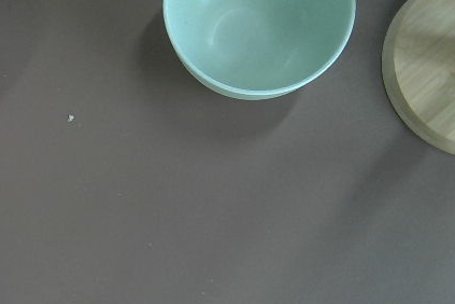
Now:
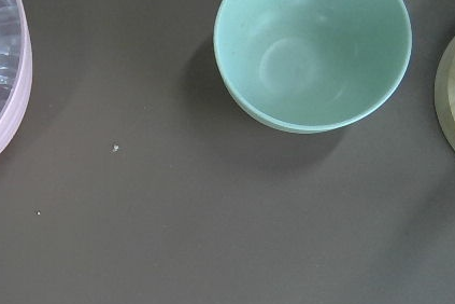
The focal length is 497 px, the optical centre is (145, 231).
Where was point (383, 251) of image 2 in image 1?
[332, 216]
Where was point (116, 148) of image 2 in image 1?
[71, 118]
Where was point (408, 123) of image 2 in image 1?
[356, 91]
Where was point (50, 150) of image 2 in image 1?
[5, 120]
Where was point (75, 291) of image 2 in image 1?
[31, 260]
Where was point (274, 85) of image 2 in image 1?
[226, 54]
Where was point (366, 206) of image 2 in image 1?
[316, 172]
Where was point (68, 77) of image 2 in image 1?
[22, 47]
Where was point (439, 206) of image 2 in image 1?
[386, 172]
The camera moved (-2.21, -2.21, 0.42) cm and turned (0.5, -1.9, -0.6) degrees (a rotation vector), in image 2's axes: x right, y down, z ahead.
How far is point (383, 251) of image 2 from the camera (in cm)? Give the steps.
Same point in image 1: (332, 216)
Lens distortion: small
Corrected for the turn = (332, 216) rotated by (-0.5, 1.9, 0.6) degrees = (351, 222)
Disparity in x = 351 - 383 = -32 px
Pixels from centre = 351 - 145 = 206 px
Depth = (focal length * move right - pixels from centre * move ahead) / disparity = (497 * (-2.21) - 206 * 0.42) / (-32) = (-1098.37 - 86.52) / (-32) = -1184.89 / (-32) = 37.0 cm
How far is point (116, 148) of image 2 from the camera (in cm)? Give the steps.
Same point in image 1: (71, 118)
Lens distortion: small
Corrected for the turn = (71, 118) rotated by (-0.5, 1.9, 0.6) degrees = (89, 122)
Disparity in x = 89 - 116 = -27 px
Pixels from centre = 89 - 145 = -56 px
Depth = (focal length * move right - pixels from centre * move ahead) / disparity = (497 * (-2.21) - (-56) * 0.42) / (-27) = (-1098.37 - (-23.52)) / (-27) = -1074.85 / (-27) = 39.8 cm
